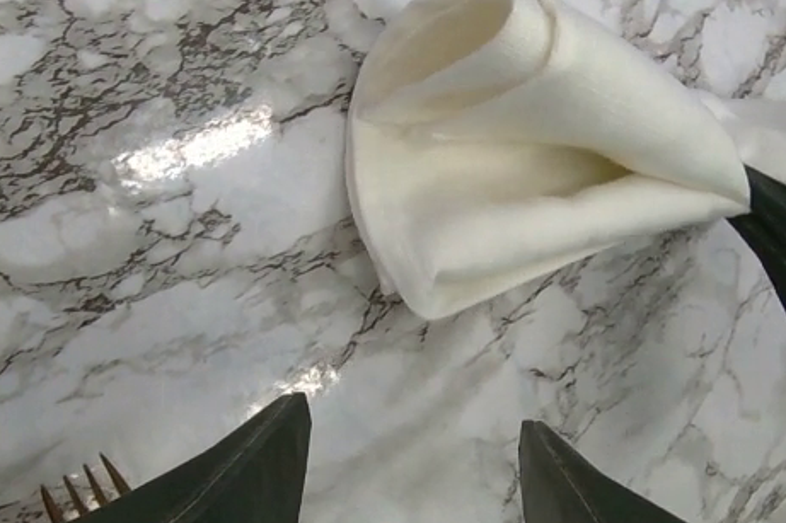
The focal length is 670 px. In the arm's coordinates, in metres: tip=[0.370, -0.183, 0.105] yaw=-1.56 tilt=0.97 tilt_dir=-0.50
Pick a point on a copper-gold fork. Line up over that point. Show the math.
Copper-gold fork: at (50, 505)
Where the gripper would land: (267, 394)
Gap right in the image ≈ -0.065 m
Gap up in the image ≈ -0.024 m
Image right, in the arm's axes = (cos(yaw), sin(yaw)) = (cos(-1.56), sin(-1.56)) = (0.011, -1.000)
Image up, in the arm's axes = (-sin(yaw), cos(yaw)) = (1.000, 0.011)
Move = gap right * image right + gap up * image up = -0.065 * (0.011, -1.000) + (-0.024) * (1.000, 0.011) = (-0.025, 0.065) m
Target = tip + move = (0.370, -0.183) + (-0.025, 0.065) = (0.345, -0.118) m
Length of the move = sqrt((-0.025)^2 + 0.065^2) = 0.070 m
Lined up already (within 0.02 m)? 0.070 >= 0.02, so no
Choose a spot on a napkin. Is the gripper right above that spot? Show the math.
Napkin: at (520, 140)
Where the gripper would land: (267, 394)
Gap right in the image ≈ 0.083 m
Gap up in the image ≈ 0.087 m
Image right, in the arm's axes = (cos(yaw), sin(yaw)) = (cos(-1.56), sin(-1.56)) = (0.011, -1.000)
Image up, in the arm's axes = (-sin(yaw), cos(yaw)) = (1.000, 0.011)
Move = gap right * image right + gap up * image up = 0.083 * (0.011, -1.000) + 0.087 * (1.000, 0.011) = (0.088, -0.082) m
Target = tip + move = (0.370, -0.183) + (0.088, -0.082) = (0.458, -0.265) m
Length of the move = sqrt(0.088^2 + (-0.082)^2) = 0.120 m
Lined up (within 0.02 m)? 0.120 >= 0.02, so no
